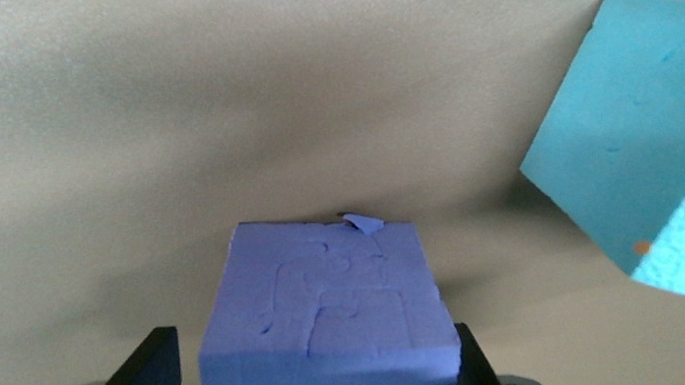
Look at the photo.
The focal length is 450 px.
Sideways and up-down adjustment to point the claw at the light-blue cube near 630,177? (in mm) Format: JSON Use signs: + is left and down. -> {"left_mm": -73, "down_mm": -65}
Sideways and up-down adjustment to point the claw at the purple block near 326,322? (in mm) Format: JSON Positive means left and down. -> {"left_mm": -6, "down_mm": -28}
